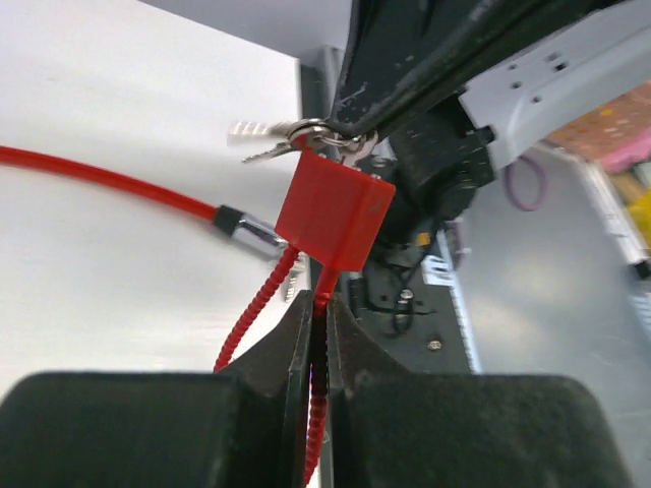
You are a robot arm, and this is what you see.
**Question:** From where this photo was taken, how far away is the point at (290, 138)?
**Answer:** I'd say 12.9 centimetres.

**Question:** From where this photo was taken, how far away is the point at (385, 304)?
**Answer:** I'd say 35.7 centimetres.

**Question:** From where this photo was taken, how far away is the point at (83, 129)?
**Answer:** I'd say 33.7 centimetres.

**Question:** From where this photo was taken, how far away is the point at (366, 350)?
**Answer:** I'd say 8.9 centimetres.

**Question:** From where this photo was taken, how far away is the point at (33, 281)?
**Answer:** I'd say 26.2 centimetres.

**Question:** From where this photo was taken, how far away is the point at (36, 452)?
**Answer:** I'd say 3.0 centimetres.

